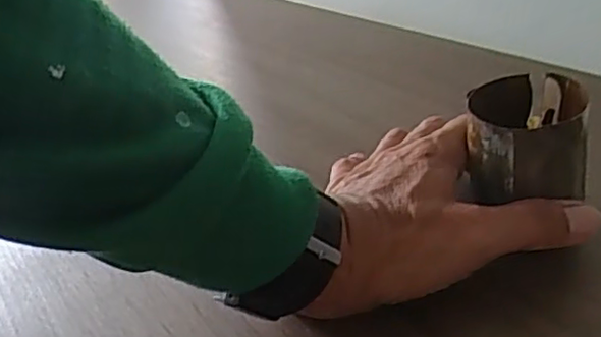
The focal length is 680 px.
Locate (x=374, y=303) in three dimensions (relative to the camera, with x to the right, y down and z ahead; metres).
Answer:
(0.033, 0.061, 0.303)

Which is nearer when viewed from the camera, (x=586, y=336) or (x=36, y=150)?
(x=36, y=150)

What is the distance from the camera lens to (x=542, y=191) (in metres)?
0.32

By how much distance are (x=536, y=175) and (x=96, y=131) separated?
0.20 m

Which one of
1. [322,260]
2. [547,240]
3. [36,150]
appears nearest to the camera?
[36,150]

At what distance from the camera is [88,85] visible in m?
0.21

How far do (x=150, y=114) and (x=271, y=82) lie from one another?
39.7 centimetres

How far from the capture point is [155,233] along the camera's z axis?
238 millimetres

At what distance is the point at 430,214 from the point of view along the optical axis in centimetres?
29.9

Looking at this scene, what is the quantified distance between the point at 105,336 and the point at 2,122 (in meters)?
0.17

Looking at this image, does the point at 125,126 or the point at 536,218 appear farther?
the point at 536,218

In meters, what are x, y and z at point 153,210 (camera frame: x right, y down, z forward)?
(-0.051, 0.014, 0.234)

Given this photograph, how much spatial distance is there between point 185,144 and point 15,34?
0.07 m

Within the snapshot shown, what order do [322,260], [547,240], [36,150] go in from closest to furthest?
[36,150] < [322,260] < [547,240]

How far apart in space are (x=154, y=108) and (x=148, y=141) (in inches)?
0.45

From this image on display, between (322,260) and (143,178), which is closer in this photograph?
(143,178)

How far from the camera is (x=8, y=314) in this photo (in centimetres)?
36.9

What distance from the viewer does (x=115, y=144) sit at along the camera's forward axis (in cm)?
22.0

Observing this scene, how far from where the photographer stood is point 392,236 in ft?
0.97

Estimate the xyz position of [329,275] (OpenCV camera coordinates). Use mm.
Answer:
(12, 45, 282)

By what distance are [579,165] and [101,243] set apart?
0.22 meters

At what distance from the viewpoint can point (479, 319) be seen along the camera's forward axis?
311 mm

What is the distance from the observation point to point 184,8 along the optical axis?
0.87 m
